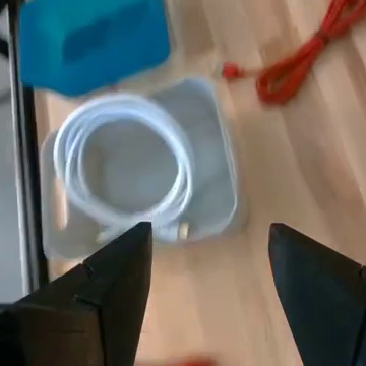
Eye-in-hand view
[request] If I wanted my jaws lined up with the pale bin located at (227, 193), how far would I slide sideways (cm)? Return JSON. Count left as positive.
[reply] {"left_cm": -3.2}
